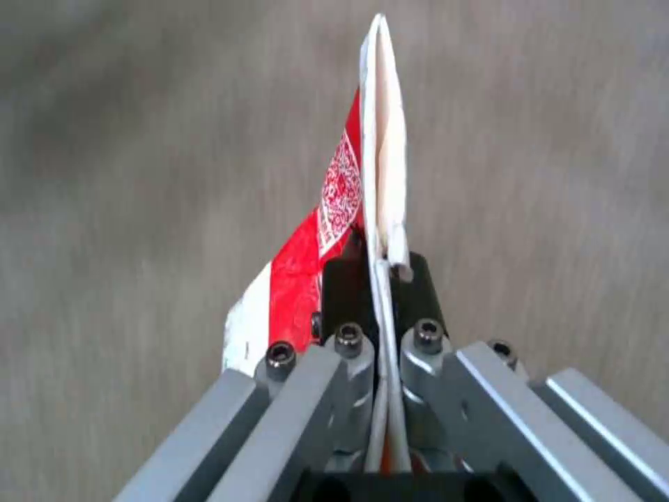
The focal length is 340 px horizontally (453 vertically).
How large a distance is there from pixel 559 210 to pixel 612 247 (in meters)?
0.04

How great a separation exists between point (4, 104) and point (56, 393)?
0.29 m

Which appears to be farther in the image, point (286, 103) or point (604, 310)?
point (286, 103)

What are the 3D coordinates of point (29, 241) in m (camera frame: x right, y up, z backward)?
(-0.257, 0.008, -0.283)

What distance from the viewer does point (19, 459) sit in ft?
0.70

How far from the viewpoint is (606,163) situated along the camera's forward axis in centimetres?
29.2

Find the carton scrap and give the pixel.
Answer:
(334, 210)

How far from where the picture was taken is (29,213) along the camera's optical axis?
0.973ft

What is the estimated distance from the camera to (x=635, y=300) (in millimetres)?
238

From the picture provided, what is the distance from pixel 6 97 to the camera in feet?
1.21

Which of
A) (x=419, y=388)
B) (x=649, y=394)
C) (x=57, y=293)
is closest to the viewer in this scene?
(x=419, y=388)

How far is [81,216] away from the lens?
29.3 cm

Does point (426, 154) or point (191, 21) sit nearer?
point (426, 154)

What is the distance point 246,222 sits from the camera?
28.2cm

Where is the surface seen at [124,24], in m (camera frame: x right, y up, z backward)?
(-0.265, 0.216, -0.422)

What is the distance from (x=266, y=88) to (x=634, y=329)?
0.35m

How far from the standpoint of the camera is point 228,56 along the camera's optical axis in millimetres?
381

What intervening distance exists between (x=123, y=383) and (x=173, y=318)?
44 millimetres
